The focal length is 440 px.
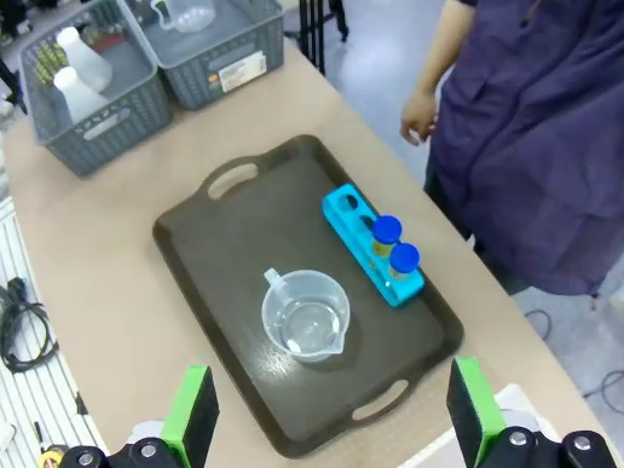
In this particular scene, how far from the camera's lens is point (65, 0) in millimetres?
2237

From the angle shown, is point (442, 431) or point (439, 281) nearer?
point (442, 431)

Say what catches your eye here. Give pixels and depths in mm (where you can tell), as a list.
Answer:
- blue rack (350, 208): 599 mm
- clear jug (304, 316)
- brown tray (230, 253): 620 mm

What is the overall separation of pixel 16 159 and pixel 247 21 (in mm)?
533

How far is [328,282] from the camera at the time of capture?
0.49m

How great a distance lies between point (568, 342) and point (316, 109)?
4.279ft

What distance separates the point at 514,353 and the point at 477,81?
0.38 metres

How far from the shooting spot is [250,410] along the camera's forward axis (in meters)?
0.51

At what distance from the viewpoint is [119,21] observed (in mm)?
762

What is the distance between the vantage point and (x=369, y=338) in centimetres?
56.5

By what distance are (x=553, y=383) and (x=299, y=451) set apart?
360 mm

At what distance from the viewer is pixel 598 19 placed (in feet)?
1.20

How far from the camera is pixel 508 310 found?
571mm

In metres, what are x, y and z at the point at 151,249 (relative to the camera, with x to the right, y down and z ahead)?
(-0.241, 0.023, 0.632)

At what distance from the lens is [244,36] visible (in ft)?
2.09

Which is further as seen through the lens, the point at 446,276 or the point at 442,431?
the point at 446,276

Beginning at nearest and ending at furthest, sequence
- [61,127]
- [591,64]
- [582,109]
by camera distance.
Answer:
[591,64] → [582,109] → [61,127]

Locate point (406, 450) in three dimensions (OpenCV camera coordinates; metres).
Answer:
(0.121, 0.278, 0.508)
